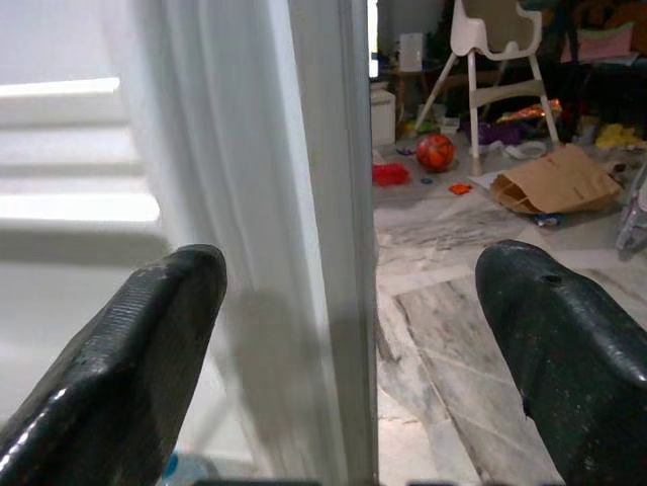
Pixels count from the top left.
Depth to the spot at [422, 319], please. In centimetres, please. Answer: About 116.8 centimetres
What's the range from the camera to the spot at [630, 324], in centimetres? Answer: About 6.4 centimetres
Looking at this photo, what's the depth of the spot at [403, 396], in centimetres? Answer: About 97.0 centimetres
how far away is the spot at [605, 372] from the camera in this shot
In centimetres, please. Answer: About 6.0 centimetres
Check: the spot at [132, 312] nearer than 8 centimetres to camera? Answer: Yes
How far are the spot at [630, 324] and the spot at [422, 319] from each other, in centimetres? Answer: About 114.7 centimetres
